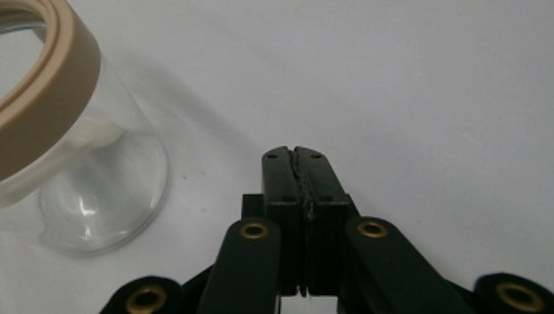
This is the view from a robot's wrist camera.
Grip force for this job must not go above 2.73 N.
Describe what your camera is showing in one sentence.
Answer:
A clear jar-like container with a beige rim is partly in view on the left of a plain white surface, with black gripper jaws at the bottom.
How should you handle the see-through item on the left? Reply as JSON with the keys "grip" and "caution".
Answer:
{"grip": "close gently and evenly around the clear body", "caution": "it may be breakable, so avoid squeezing hard or knocking it"}
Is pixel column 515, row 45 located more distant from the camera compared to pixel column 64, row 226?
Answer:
Yes.
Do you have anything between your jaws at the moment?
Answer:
No, my jaws are closed together with nothing visible between them.
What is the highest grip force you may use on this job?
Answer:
The highest grip force I may use is 2.73 N.
